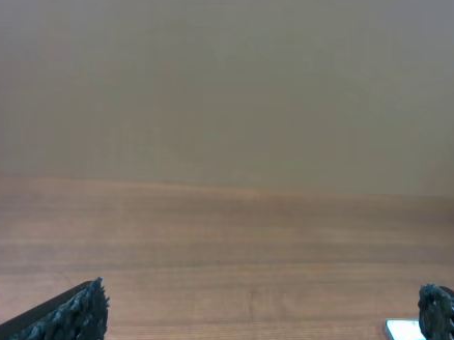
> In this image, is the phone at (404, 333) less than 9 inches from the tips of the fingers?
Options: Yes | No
No
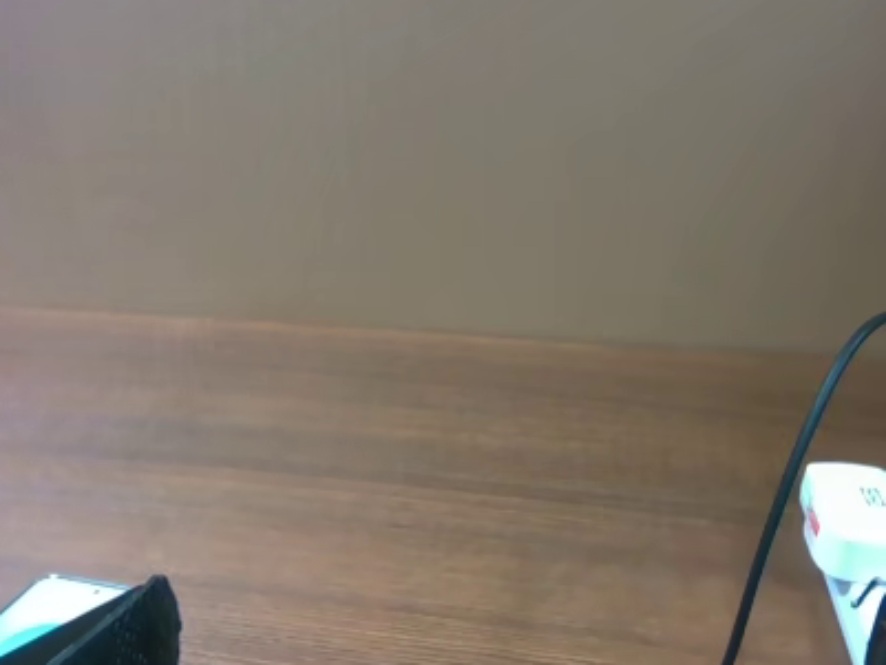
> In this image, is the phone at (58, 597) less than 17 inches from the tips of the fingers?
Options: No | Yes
Yes
